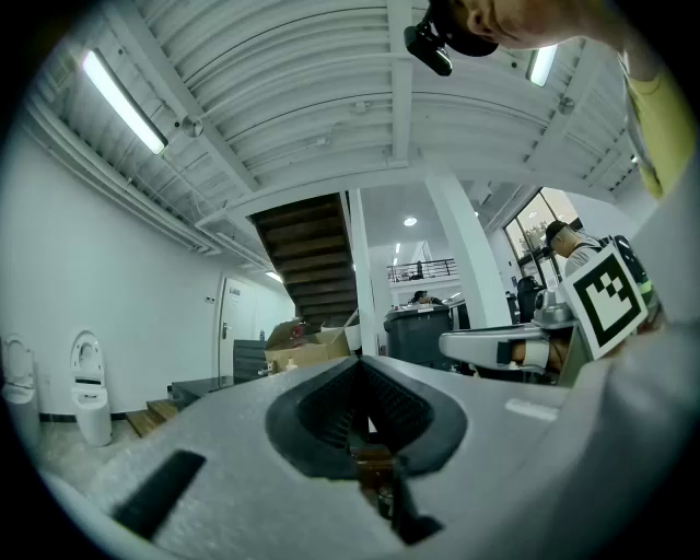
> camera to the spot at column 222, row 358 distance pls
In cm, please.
231.2 centimetres from the camera.
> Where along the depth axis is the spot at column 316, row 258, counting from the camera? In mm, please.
Around 2469 millimetres.
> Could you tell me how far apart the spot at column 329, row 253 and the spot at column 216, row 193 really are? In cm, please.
The distance is about 178.4 centimetres.
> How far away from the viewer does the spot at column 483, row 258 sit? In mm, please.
The spot at column 483, row 258 sits about 1029 millimetres away.
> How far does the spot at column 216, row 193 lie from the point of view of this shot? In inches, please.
I'd say 63.5 inches.
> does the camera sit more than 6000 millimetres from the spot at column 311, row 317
no
